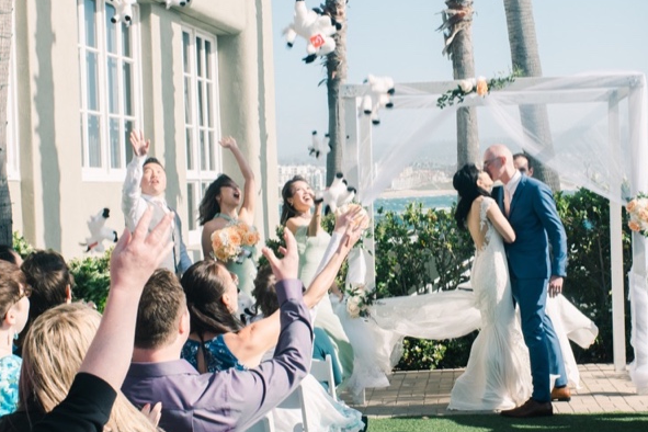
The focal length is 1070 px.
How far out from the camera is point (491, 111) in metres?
9.53

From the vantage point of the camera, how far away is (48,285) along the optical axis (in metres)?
4.67

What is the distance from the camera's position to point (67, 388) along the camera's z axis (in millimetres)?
3005

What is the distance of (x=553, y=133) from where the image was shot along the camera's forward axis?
9.55m

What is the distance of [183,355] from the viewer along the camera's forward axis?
14.5 ft

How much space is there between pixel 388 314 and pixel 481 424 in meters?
1.82

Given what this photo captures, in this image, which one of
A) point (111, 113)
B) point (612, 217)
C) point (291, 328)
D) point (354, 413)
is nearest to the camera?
point (291, 328)

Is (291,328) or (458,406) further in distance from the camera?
(458,406)

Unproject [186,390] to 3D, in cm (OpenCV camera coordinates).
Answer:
(-45, 58, 363)

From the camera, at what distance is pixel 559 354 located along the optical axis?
844 cm

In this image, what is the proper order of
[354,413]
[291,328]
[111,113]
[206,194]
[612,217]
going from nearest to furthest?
[291,328], [354,413], [206,194], [612,217], [111,113]

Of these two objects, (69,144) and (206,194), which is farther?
(69,144)

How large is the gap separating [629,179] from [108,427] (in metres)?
7.23

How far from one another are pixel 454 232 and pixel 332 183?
1.65 meters

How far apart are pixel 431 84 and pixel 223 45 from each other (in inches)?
260

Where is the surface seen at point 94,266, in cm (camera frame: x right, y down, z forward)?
(-186, 41, 897)

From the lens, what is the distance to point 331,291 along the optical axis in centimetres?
886

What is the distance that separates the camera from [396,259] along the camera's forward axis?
1067 cm

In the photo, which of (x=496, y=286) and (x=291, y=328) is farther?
(x=496, y=286)

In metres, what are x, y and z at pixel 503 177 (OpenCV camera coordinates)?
(1.42, -0.31, 8.35)

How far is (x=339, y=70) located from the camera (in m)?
15.7

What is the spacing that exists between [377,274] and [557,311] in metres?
2.19

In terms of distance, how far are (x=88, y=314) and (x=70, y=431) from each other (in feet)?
3.27
